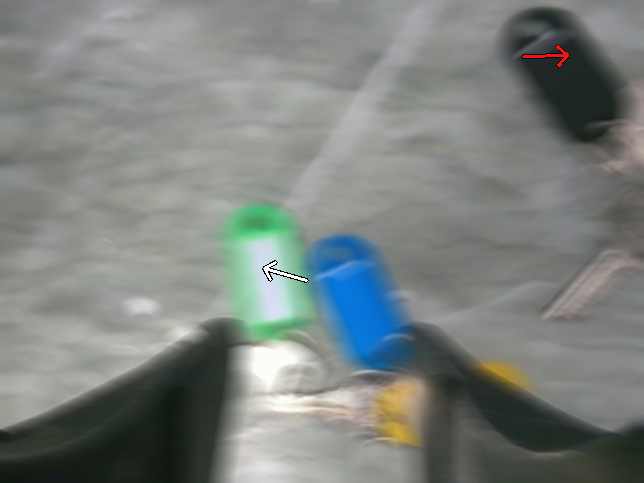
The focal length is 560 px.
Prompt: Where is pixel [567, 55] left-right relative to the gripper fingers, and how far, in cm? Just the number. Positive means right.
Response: 7.6

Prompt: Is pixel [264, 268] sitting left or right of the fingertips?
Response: left

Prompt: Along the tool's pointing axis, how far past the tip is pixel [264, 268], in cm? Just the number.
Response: 4.3

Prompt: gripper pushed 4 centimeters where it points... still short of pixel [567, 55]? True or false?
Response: True.

